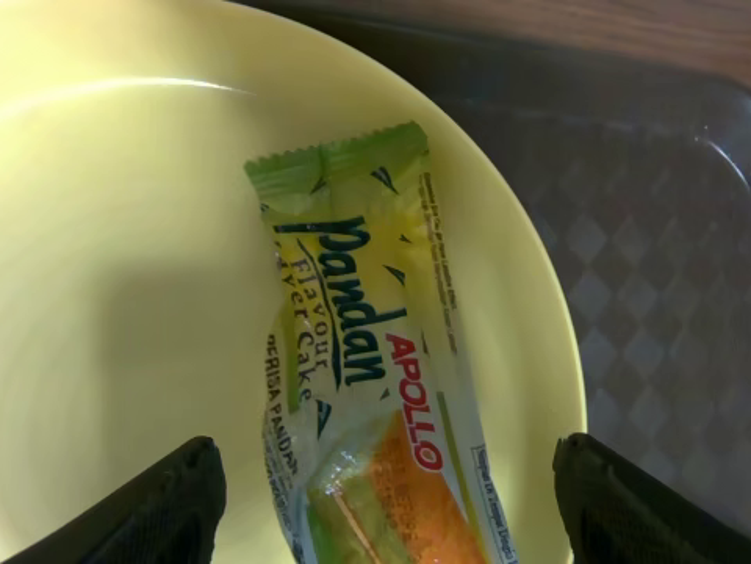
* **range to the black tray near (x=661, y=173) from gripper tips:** 14.0 cm
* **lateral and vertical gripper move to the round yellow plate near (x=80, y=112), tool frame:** 6.7 cm to the left / 5.7 cm up
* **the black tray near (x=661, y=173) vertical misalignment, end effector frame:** 3.0 cm up
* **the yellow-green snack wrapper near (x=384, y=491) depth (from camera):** 11.4 cm
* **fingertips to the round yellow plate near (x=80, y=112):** 9.9 cm
